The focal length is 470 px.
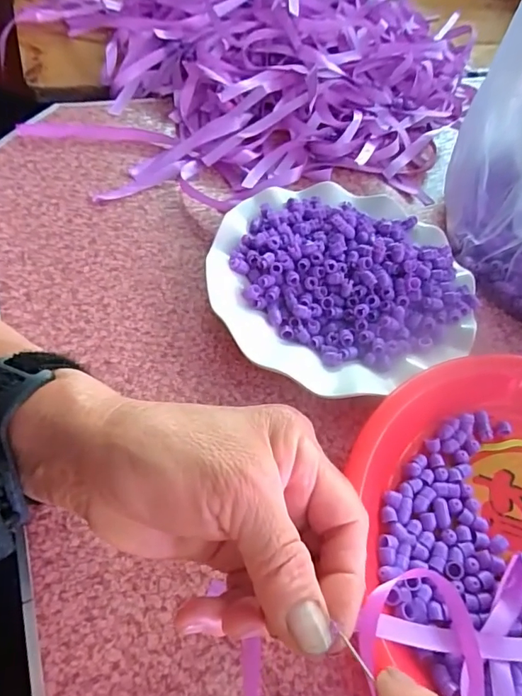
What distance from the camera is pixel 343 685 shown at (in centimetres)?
21.3

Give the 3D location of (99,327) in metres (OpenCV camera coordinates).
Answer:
(-0.104, -0.012, 0.311)

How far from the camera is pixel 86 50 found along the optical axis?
50.4cm

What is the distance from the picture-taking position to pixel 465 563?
0.238 metres

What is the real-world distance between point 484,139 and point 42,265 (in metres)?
0.325

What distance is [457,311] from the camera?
12.54 inches

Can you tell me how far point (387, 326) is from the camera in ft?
1.014

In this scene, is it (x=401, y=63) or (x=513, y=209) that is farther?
(x=401, y=63)

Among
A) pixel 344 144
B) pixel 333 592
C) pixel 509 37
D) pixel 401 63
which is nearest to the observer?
pixel 333 592

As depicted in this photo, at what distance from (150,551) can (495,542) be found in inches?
7.15

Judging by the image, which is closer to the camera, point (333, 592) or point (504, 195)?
point (333, 592)

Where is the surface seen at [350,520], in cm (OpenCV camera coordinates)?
(3.6, 6.9, 18.3)

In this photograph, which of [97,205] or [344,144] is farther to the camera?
[344,144]

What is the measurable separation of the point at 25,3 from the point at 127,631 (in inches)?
24.17

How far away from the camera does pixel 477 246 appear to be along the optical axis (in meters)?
0.355

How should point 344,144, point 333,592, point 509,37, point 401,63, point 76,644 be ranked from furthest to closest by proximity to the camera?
1. point 401,63
2. point 344,144
3. point 509,37
4. point 76,644
5. point 333,592

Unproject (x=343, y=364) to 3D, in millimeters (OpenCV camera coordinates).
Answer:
(53, 12, 297)

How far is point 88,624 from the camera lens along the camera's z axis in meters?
0.218

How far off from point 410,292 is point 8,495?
0.261 meters

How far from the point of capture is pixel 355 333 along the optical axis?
30.7 centimetres

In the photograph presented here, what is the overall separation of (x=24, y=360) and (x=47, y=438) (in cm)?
4.2

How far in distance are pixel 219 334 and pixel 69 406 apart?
5.57 inches

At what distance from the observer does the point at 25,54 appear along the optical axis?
48.2 centimetres
